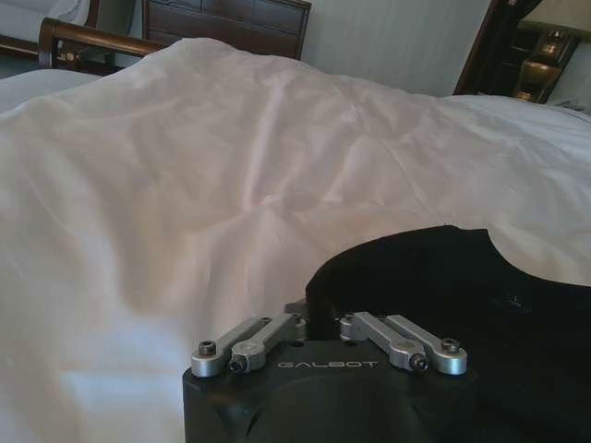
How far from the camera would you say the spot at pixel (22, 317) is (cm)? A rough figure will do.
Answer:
The spot at pixel (22, 317) lies at roughly 18 cm from the camera.
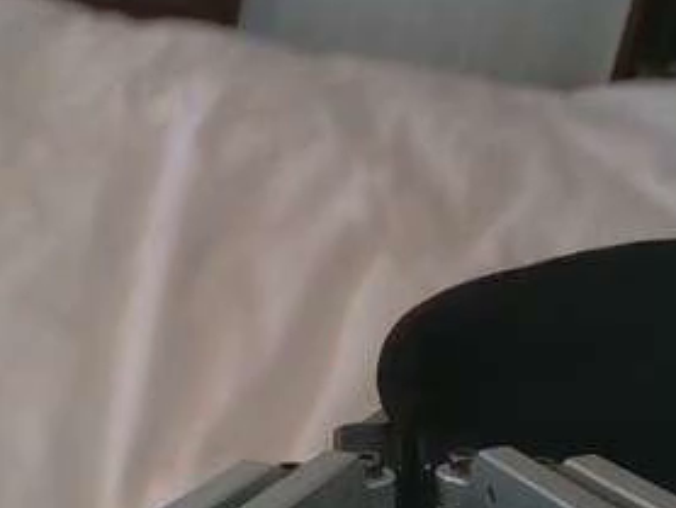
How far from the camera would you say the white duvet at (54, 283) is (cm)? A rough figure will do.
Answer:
The white duvet at (54, 283) lies at roughly 58 cm from the camera.
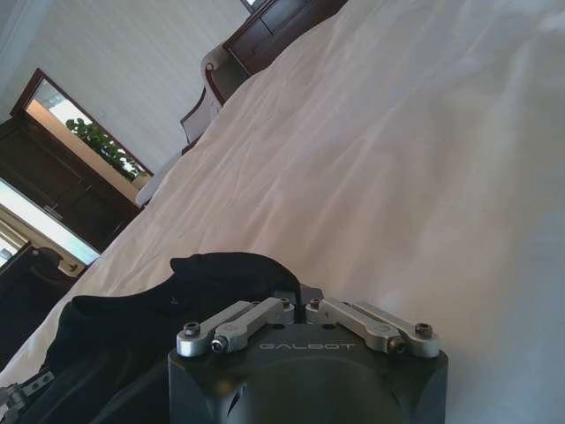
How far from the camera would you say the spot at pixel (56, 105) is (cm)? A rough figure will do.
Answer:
The spot at pixel (56, 105) lies at roughly 444 cm from the camera.
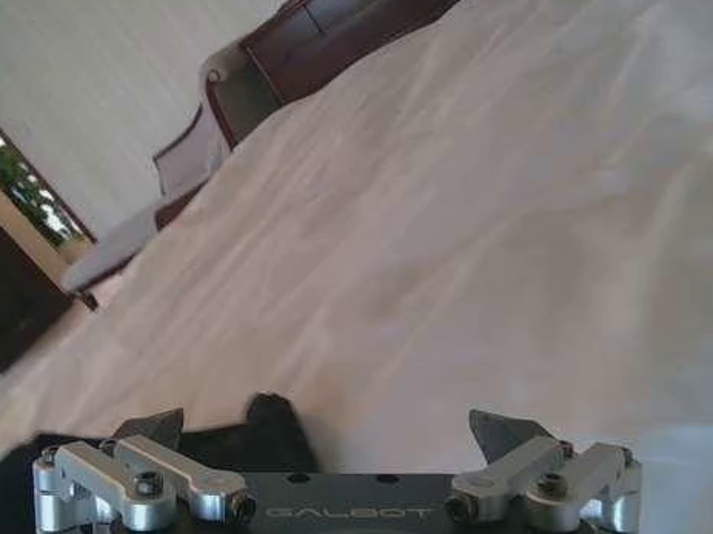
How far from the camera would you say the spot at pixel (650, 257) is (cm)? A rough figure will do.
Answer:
The spot at pixel (650, 257) lies at roughly 32 cm from the camera.
